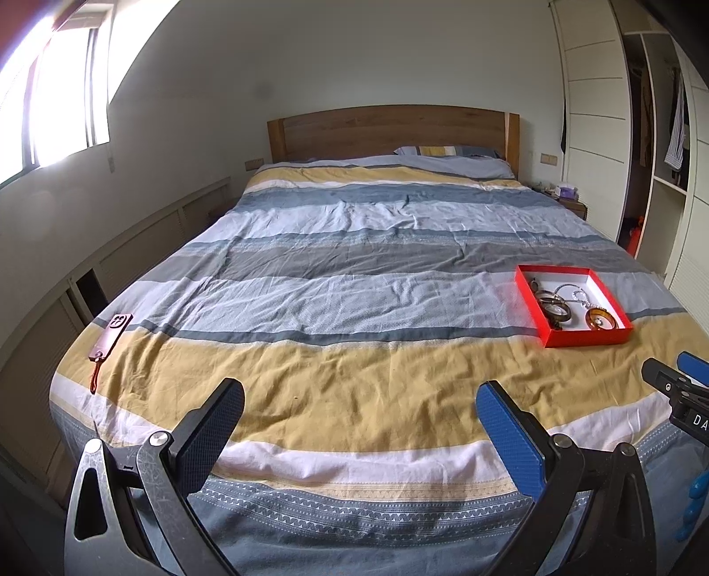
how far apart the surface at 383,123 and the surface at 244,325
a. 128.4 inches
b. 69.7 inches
b
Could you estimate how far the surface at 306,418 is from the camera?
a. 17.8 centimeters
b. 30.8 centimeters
b
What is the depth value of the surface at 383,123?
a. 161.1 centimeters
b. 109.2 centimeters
a
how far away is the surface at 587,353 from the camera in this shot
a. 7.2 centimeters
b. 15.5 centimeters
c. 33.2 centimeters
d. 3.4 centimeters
c
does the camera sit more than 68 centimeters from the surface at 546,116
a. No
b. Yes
b
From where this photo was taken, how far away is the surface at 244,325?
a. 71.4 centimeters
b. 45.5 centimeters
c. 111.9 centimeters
b
